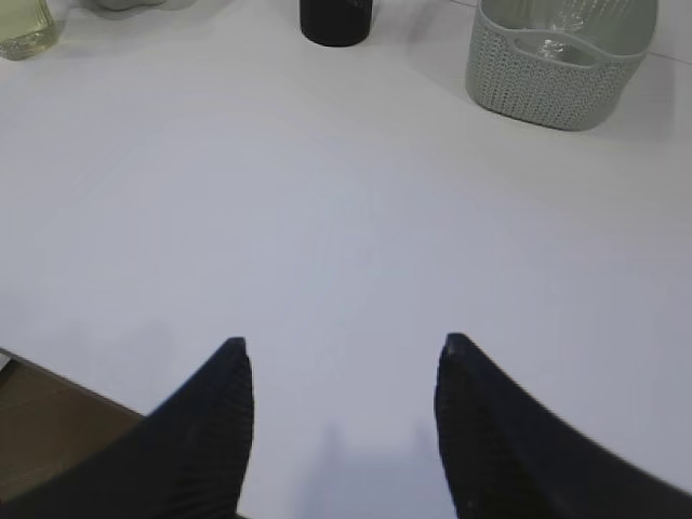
For alignment with the basket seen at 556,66, how much vertical motion in the tool frame does the gripper need? Reply in plain English.
Answer: In gripper coordinates, the vertical delta from the gripper's pointing axis to the basket is 1.9 centimeters up.
How much further along its pointing direction must the tool tip go to reach the level of the basket? Reply in plain English.
Answer: The basket lies ahead of the gripper tips, along the gripper axis, by 36.9 centimeters.
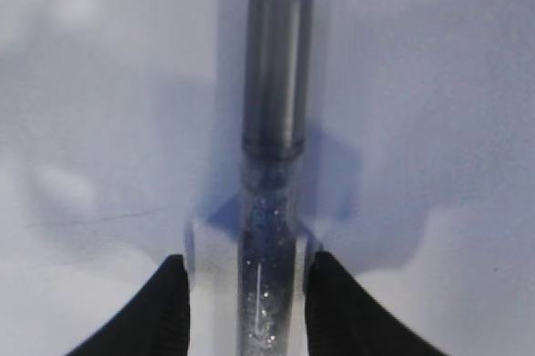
For alignment with the glue tube seen at 272,244, how much vertical motion in the tool frame does the gripper need? Reply in plain English.
Answer: In gripper coordinates, the vertical delta from the gripper's pointing axis to the glue tube seen at 272,244 is 1.2 centimeters up.
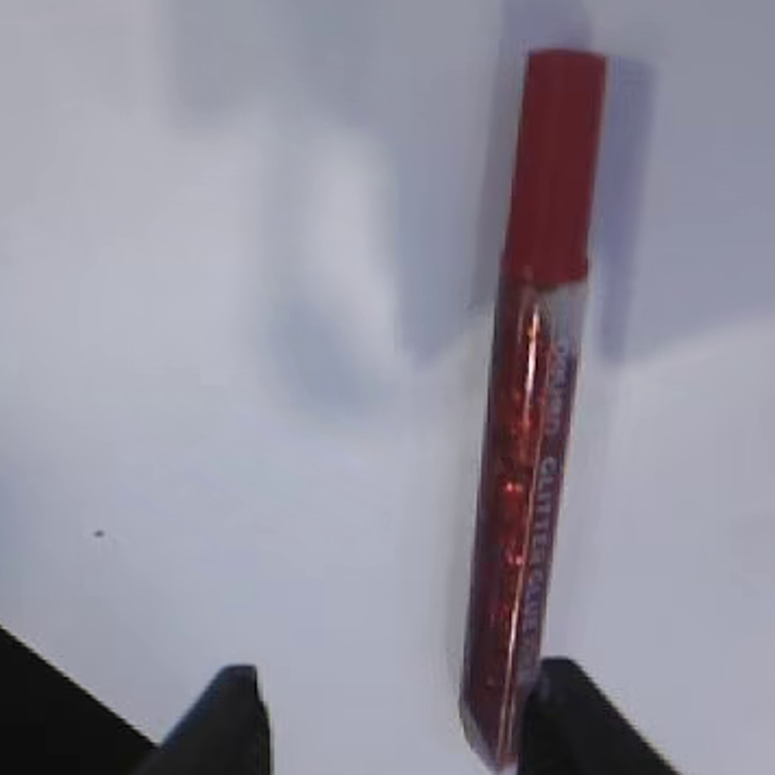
For alignment with the red colored glue, how much vertical motion in the tool frame does the gripper need? Reply in plain English.
Answer: In gripper coordinates, the vertical delta from the gripper's pointing axis to the red colored glue is 0.6 centimeters up.
